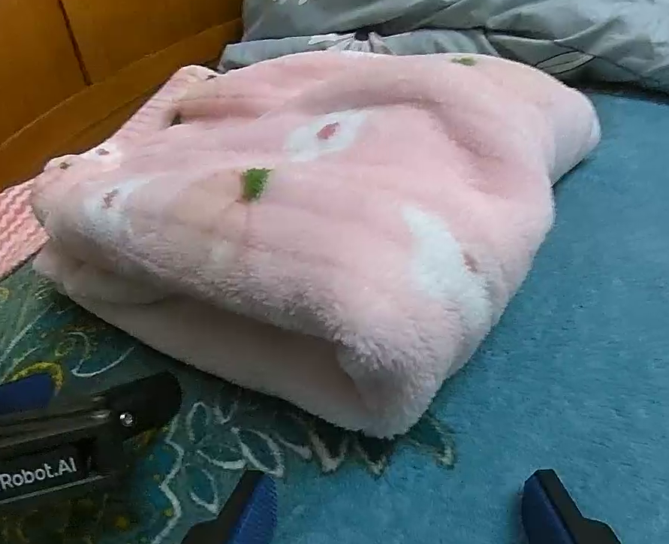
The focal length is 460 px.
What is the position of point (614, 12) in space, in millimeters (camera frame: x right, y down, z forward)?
(234, -250, 311)

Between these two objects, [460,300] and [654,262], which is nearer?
[460,300]

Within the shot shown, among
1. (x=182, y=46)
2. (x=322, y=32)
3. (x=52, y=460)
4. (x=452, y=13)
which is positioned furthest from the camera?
(x=182, y=46)

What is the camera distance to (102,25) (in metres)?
0.470

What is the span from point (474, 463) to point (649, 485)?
0.050 meters

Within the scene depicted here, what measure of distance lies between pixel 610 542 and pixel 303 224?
9.6 cm

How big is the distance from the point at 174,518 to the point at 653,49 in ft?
1.424

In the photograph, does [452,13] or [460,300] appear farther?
[452,13]

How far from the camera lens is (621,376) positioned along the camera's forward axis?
0.394 feet

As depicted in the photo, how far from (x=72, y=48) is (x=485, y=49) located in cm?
46.7

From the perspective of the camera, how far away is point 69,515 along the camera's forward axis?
0.379 ft

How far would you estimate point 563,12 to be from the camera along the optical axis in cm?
32.9

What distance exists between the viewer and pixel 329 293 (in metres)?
0.095

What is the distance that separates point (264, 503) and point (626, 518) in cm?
9.3

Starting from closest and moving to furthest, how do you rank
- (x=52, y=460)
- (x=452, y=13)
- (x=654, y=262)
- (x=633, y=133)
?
1. (x=52, y=460)
2. (x=654, y=262)
3. (x=633, y=133)
4. (x=452, y=13)

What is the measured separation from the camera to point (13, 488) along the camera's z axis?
0.287 ft

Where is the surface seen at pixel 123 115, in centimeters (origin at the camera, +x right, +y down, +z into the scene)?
(-27.6, -21.3, 53.5)

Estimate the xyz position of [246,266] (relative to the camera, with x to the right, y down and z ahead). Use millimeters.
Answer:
(-21, -2, 108)

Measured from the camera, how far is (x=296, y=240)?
4.14 inches

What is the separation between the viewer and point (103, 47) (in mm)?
483

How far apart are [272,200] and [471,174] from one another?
0.054 meters

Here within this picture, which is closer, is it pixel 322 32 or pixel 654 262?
pixel 654 262

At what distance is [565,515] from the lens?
0.076 m
